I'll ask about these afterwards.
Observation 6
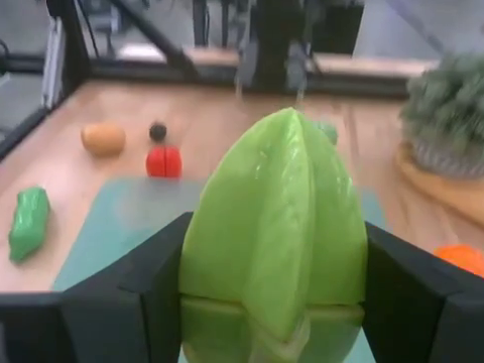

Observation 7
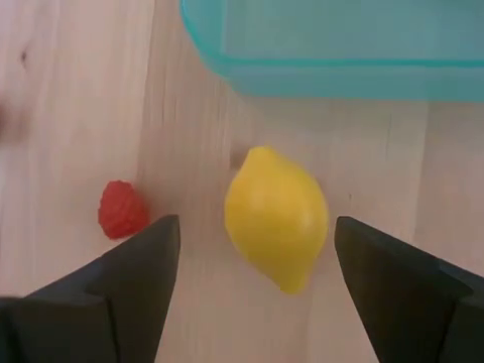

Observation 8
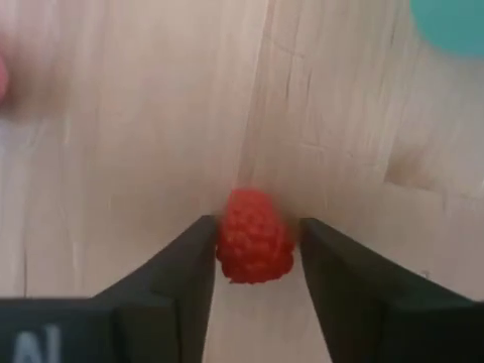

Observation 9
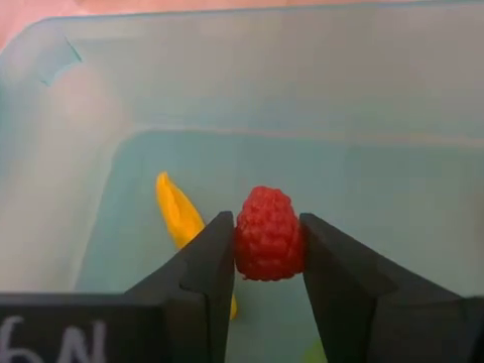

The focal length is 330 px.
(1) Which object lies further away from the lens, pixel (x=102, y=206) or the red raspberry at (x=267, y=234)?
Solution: Farther: pixel (x=102, y=206)
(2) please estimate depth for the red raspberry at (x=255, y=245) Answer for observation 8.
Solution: That's 3.4 inches.
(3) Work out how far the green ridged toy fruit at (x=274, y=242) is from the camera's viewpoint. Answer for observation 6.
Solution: The depth is 3.2 inches.
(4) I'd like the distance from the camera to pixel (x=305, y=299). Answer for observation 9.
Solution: The depth is 5.3 inches.
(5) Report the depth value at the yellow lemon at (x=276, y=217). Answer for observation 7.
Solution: 4.9 inches.
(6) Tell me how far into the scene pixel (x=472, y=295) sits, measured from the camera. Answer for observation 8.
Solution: It's 4.3 inches away.
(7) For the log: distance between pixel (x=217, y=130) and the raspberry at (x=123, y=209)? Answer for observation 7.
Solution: Roughly 2.3 inches.
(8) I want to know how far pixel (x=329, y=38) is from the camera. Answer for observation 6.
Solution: It's 84.1 inches away.
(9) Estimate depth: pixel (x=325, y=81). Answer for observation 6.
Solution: Roughly 22.9 inches from the viewpoint.
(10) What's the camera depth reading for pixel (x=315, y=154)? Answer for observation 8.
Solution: 3.9 inches or so.
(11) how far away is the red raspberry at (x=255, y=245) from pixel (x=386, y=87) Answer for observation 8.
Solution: Roughly 2.4 inches.
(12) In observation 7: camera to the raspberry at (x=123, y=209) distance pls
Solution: Roughly 5.8 inches from the viewpoint.
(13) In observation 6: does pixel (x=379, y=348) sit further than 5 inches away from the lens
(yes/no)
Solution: no
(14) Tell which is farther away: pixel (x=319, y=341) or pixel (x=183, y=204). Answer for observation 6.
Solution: I'd go with pixel (x=183, y=204).
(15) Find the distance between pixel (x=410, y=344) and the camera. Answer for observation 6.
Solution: About 2.7 inches from the camera.
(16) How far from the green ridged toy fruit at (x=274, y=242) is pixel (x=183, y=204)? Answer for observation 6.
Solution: 9.8 inches or so.
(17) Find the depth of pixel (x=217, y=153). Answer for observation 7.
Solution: Around 6.4 inches.
